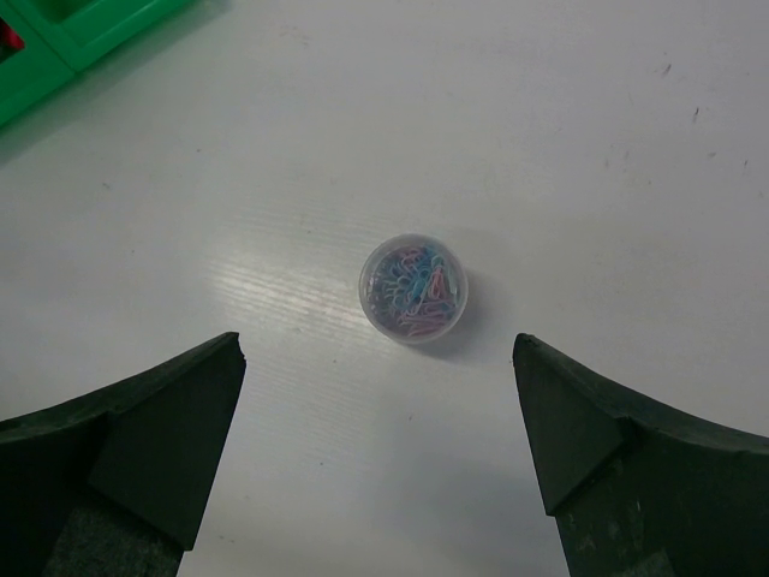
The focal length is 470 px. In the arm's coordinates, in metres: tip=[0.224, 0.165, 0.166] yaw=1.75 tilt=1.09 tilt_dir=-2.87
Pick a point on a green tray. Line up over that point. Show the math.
Green tray: pixel (33, 72)
Where the gripper would land: (428, 366)
Error right in the picture ≈ -0.280 m
Error up in the picture ≈ 0.207 m
Picture right, in the arm's axes = (cos(yaw), sin(yaw)) = (cos(1.75), sin(1.75)) = (-0.178, 0.984)
Picture up, in the arm's axes = (-sin(yaw), cos(yaw)) = (-0.984, -0.178)
Move = error right * picture right + error up * picture up = -0.280 * (-0.178, 0.984) + 0.207 * (-0.984, -0.178) = (-0.154, -0.312) m
Target = tip + move = (0.224, 0.165) + (-0.154, -0.312) = (0.070, -0.147) m
Distance to move = sqrt((-0.154)^2 + (-0.312)^2) = 0.348 m
Already lined up (within 0.02 m)? 0.348 >= 0.02, so no
